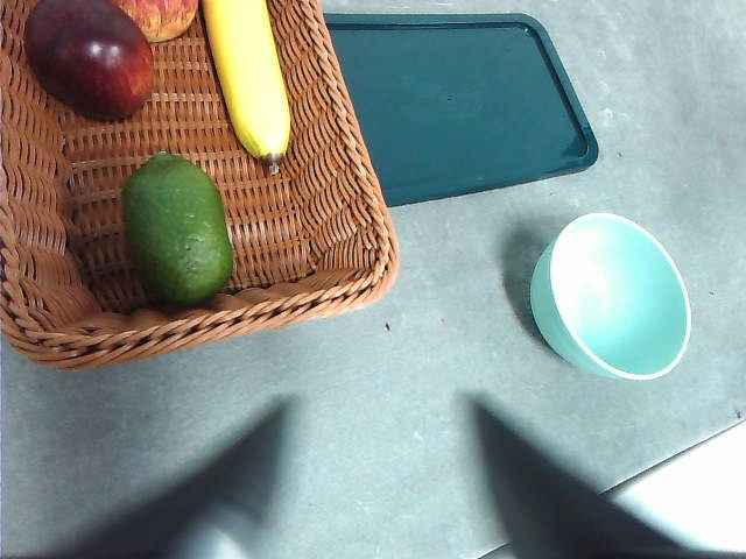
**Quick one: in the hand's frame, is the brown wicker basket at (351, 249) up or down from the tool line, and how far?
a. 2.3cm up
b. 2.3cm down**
b

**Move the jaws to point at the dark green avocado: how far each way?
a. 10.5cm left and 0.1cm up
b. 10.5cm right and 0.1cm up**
a

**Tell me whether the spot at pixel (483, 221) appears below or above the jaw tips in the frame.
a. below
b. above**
b

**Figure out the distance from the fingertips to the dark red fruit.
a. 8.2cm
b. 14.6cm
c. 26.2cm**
c

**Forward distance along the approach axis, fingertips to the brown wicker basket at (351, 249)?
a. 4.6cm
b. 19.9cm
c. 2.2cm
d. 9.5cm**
b

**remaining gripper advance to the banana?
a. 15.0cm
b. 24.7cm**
b

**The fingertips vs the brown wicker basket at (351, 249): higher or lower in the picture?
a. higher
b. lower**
b

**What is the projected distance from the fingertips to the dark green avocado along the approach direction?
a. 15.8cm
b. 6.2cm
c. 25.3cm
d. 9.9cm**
a

